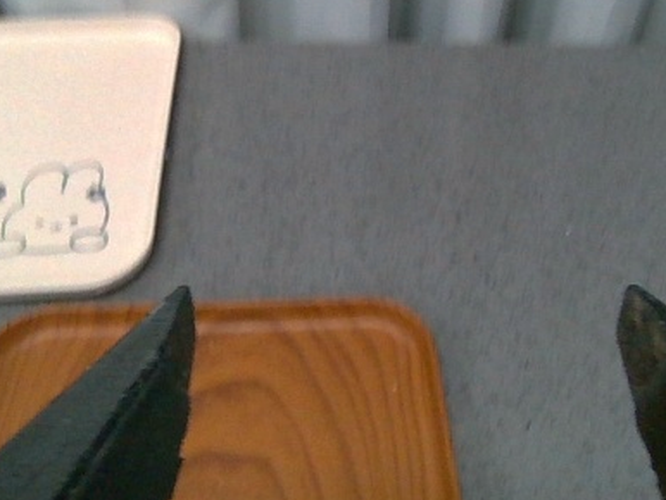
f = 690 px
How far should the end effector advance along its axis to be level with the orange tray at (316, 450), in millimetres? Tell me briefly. About 119mm along the axis.
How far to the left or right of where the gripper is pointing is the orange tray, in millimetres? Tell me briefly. 18mm to the left, approximately.
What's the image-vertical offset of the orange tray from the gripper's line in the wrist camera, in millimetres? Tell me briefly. Target offset 197mm down.
